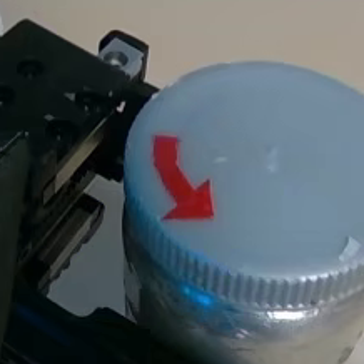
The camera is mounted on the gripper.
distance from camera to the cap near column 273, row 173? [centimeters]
11.4 cm
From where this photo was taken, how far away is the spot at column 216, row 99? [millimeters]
123 mm
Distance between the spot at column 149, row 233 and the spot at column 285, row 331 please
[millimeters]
28 mm
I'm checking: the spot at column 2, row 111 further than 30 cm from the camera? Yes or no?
no
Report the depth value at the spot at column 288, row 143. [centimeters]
11.7 cm
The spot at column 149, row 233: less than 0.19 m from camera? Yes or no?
yes
